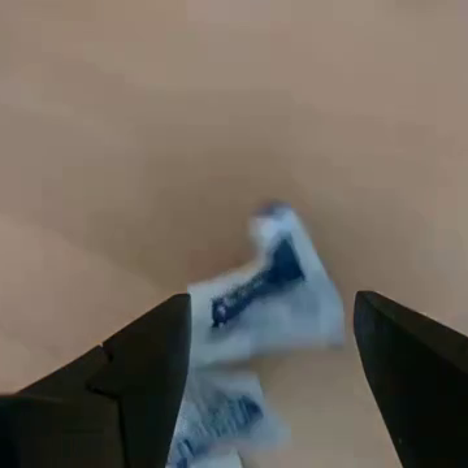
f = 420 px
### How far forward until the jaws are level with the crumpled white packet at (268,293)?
7 millimetres.

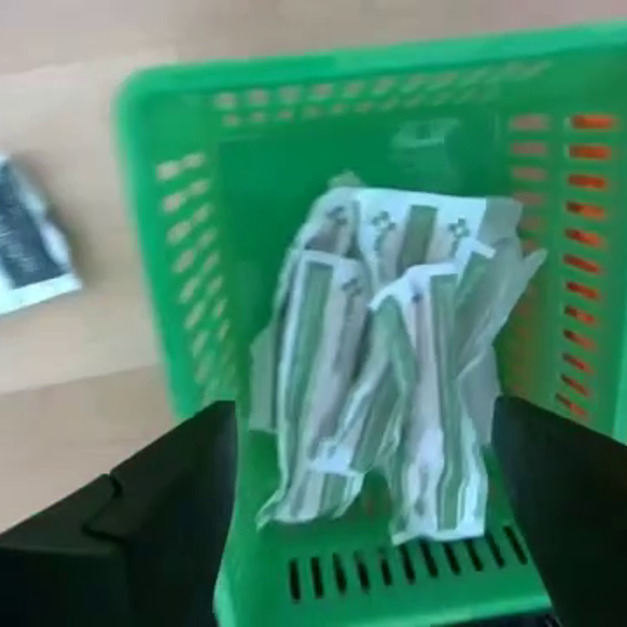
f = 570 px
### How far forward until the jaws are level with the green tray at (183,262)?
31 millimetres.

